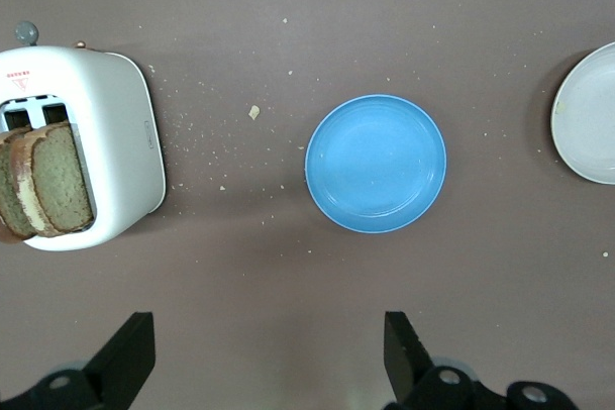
With 12 o'clock as straight ahead, which is closer to the direction of the toaster at pixel [32, 86] for a viewer at the camera looking where it looks: 3 o'clock or 9 o'clock? Answer: 9 o'clock
Scanning this image right to left, as in Arabic, would you reach the toaster at pixel [32, 86] before or after the centre? Answer: after
To close up the packing gap between the gripper and the bread slice at pixel [45, 168], which direction should the bread slice at pixel [45, 168] be pushed, as seen from the camera, left or right? Answer: right
